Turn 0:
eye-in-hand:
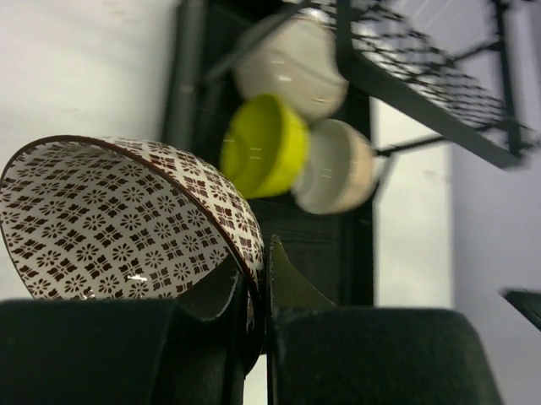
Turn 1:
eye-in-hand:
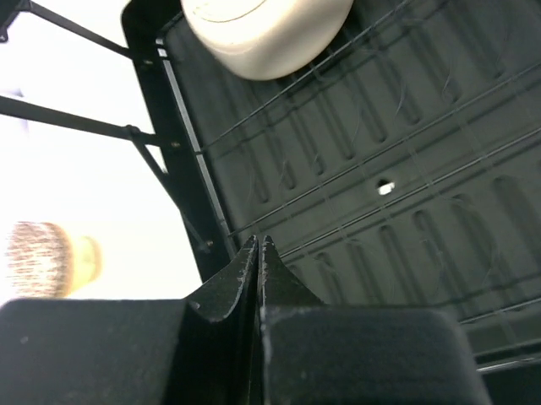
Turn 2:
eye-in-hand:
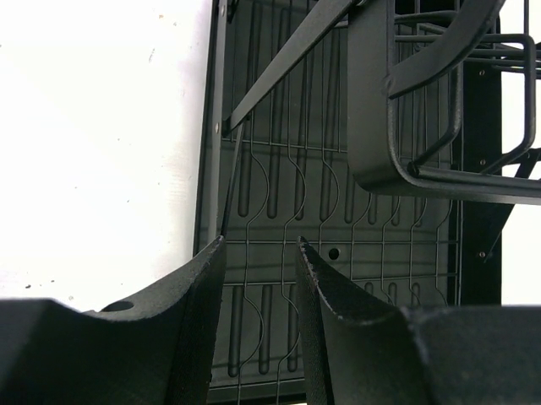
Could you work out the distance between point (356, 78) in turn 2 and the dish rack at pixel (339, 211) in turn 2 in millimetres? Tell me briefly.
About 280 mm, straight-line.
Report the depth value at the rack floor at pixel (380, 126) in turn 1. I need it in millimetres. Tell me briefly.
271 mm from the camera.
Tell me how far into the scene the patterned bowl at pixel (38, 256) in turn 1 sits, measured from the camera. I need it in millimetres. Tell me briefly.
Close to 415 mm.
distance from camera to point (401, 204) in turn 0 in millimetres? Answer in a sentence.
The depth is 664 mm.
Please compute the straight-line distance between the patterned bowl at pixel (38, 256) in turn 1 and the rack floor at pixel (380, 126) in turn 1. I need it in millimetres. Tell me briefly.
Close to 435 mm.
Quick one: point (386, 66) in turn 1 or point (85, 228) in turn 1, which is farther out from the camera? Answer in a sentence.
I think point (85, 228) in turn 1.
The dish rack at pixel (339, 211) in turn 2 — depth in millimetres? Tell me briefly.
Roughly 355 mm from the viewpoint.
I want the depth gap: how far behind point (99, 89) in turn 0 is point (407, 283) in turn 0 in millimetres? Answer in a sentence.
The gap is 304 mm.
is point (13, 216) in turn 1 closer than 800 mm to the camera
yes
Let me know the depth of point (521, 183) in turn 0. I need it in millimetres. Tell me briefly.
Roughly 755 mm from the viewpoint.
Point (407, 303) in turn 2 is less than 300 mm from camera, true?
no
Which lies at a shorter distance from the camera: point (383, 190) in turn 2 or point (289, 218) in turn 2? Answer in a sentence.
That would be point (383, 190) in turn 2.
